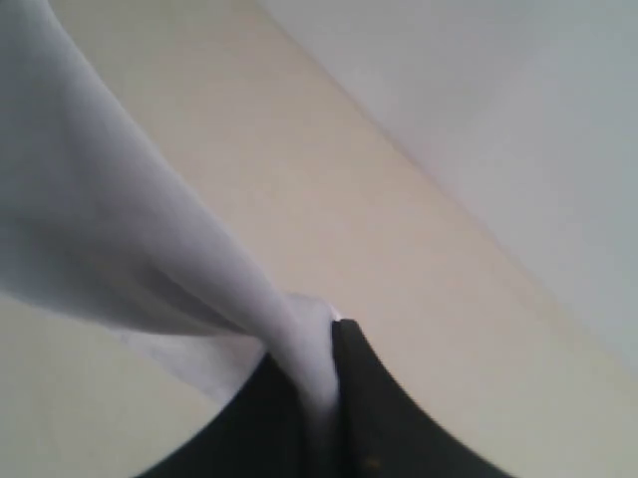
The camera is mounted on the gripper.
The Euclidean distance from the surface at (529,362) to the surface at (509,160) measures 22.5 centimeters.
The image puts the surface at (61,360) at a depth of 42.9 centimeters.
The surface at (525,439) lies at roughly 49.4 centimeters from the camera.
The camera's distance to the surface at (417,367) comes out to 50.2 centimeters.
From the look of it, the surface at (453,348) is 52.5 centimeters from the camera.
